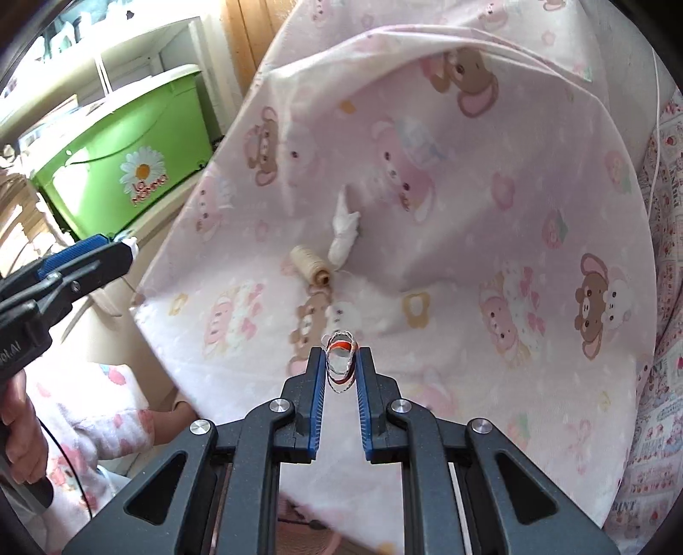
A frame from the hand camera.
<question>Locate the tissue with one point.</question>
<answer>(343, 232)</answer>
<question>How far does the camera sit from pixel (275, 308) (mm)? Number only.</question>
<answer>243</answer>
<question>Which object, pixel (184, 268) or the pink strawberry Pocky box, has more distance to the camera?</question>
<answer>Pink strawberry Pocky box not visible.</answer>
